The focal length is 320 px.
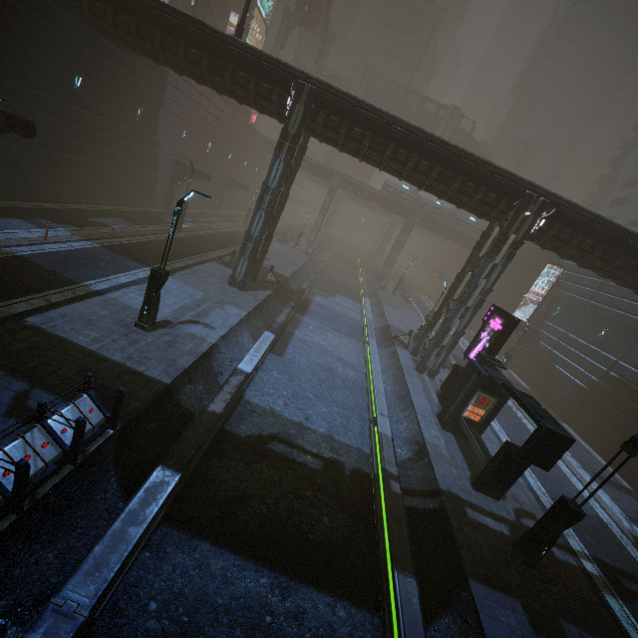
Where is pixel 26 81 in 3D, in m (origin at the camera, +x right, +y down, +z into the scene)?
(-14.85, -12.06, 16.19)

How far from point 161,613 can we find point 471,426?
534 inches

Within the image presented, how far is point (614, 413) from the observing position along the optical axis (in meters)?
21.5

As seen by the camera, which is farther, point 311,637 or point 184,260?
point 184,260

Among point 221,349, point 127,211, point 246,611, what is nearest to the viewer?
point 246,611

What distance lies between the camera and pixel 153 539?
726cm

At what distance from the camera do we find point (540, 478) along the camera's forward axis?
595 inches

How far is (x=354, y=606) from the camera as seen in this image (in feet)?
25.6

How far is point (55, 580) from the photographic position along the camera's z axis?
591 cm

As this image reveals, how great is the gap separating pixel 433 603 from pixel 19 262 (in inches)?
728

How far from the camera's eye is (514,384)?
28766mm

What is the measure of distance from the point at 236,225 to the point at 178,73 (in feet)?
71.7

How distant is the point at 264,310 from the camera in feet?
68.8

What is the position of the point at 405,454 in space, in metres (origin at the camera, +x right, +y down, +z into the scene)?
(3.70, 5.79, 13.67)

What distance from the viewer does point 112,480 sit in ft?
25.2

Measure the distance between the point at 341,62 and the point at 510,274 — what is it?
196ft

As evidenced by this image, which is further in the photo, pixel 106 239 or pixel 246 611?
pixel 106 239

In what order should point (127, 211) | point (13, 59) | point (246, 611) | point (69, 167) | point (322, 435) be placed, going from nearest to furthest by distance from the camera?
point (246, 611) → point (322, 435) → point (13, 59) → point (69, 167) → point (127, 211)

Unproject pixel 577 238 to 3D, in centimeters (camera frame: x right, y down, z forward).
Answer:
(1387, -430, 1711)

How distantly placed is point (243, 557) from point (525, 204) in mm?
20122

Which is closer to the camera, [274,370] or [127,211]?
[274,370]

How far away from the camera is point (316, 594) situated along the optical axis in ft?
25.2

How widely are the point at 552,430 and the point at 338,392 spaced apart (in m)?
9.08
